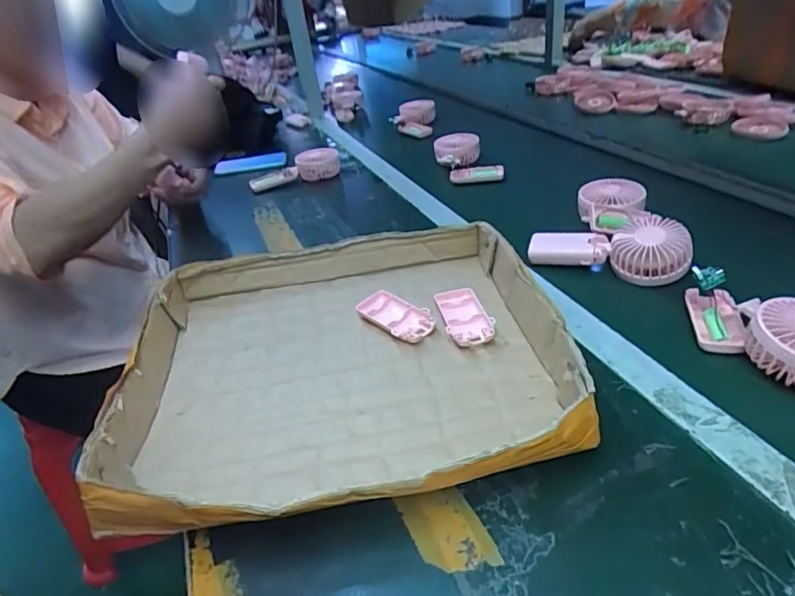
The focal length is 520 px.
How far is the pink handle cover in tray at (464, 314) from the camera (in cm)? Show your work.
Edge pixels: (456, 289), (477, 345)
Real size ≈ 6.5 cm
Size in pixels = √((477 - 456)² + (345 - 289)²) = 60 px
Distance from the camera = focal length × real size / size in pixels = 520 × 6.5 / 60 = 56.3 cm
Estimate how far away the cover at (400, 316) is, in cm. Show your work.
Edge pixels: (361, 301), (432, 332)
Real size ≈ 8.7 cm
Size in pixels = √((432 - 361)² + (332 - 301)²) = 77 px
Distance from the camera = focal length × real size / size in pixels = 520 × 8.7 / 77 = 58.8 cm
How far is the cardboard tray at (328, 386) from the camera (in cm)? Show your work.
Edge pixels: (75, 471), (593, 386)
Real size ≈ 52.3 cm
Size in pixels = √((593 - 75)² + (471 - 386)²) = 525 px
Distance from the camera = focal length × real size / size in pixels = 520 × 52.3 / 525 = 51.8 cm
